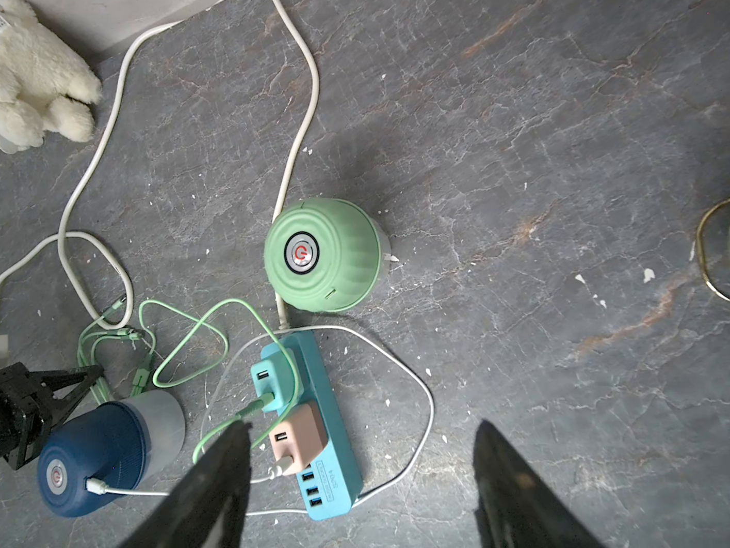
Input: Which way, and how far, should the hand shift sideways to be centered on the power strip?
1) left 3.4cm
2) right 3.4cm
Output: 1
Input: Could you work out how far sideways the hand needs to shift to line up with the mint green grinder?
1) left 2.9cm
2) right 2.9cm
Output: 1
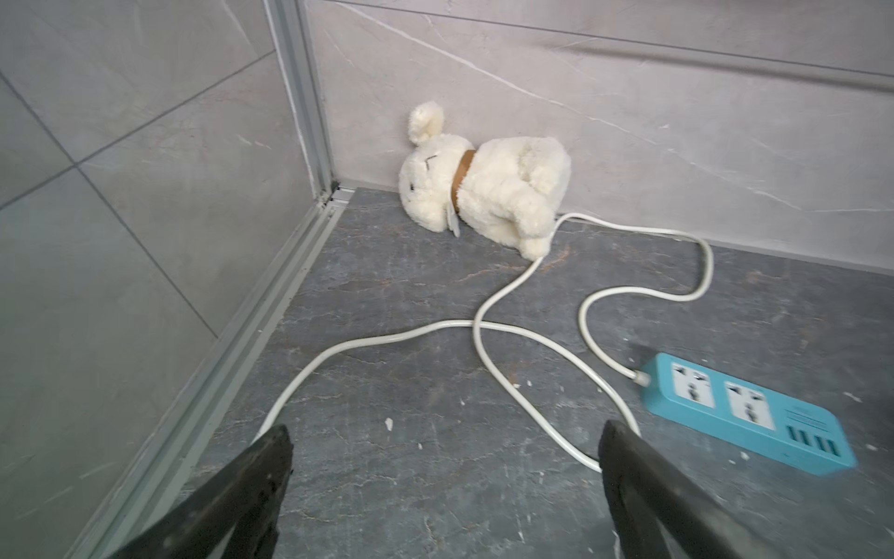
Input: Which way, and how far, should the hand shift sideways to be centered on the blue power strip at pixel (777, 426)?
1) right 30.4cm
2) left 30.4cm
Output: 1
